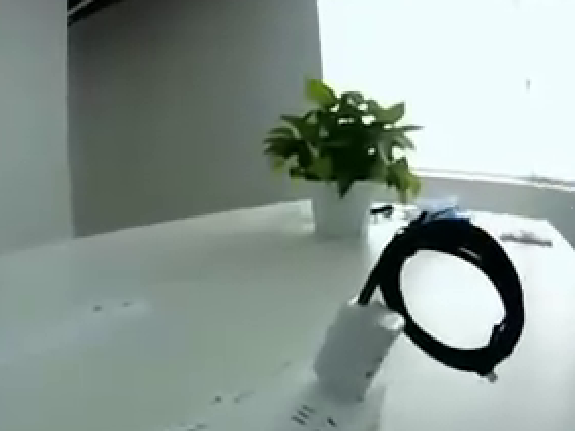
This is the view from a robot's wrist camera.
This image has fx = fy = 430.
**is point [454, 137] more distant from the lens than point [295, 68]**
no

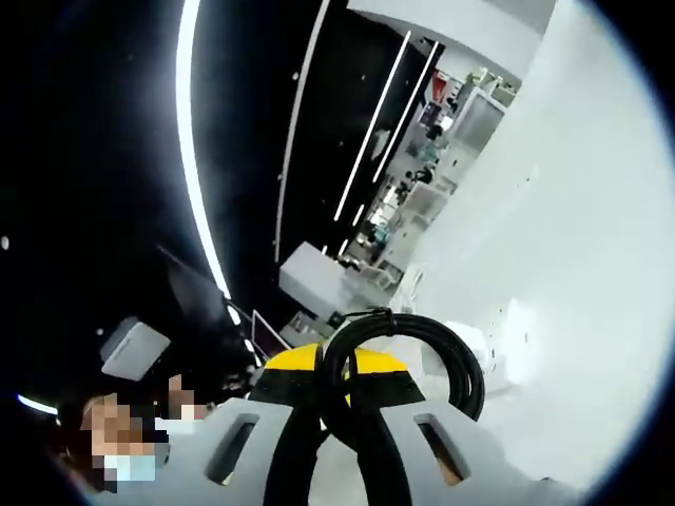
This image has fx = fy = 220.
**is point [507, 285] more distant from the lens than point [445, 428]**
yes

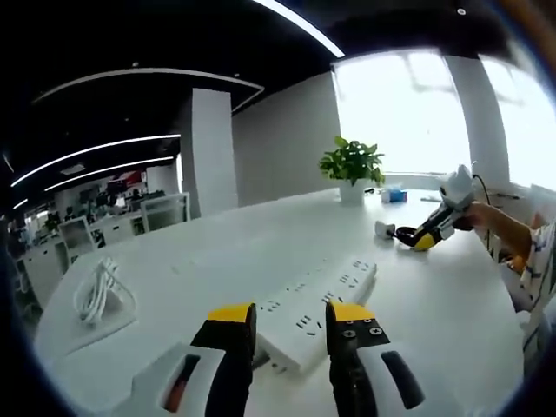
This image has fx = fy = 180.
**is point [167, 167] more distant from the lens than point [335, 80]**
yes

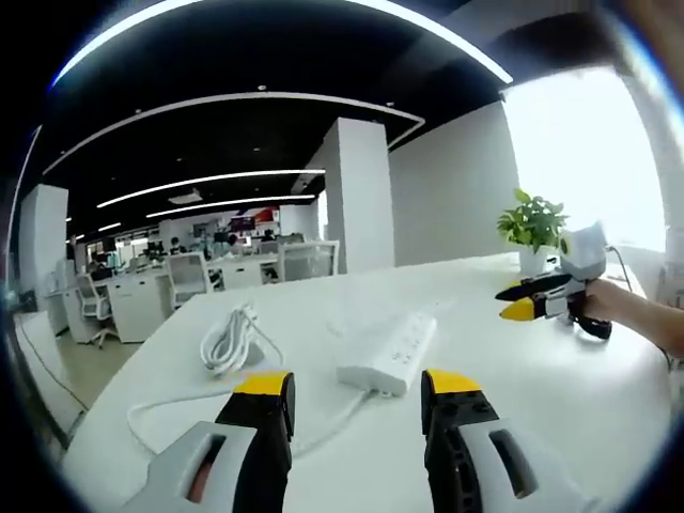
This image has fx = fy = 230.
**is point [492, 136] more distant from the lens than point [429, 341]**
yes

